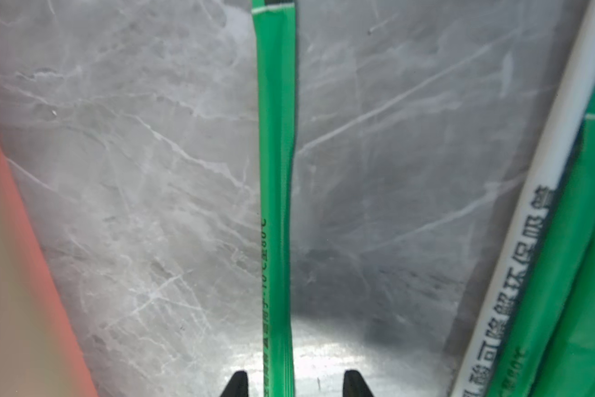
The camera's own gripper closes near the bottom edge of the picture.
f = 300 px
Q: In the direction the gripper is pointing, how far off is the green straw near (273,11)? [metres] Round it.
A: 0.05 m
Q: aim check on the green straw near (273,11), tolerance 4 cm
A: nope
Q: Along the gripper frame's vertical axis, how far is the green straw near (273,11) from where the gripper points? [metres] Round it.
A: 0.10 m up
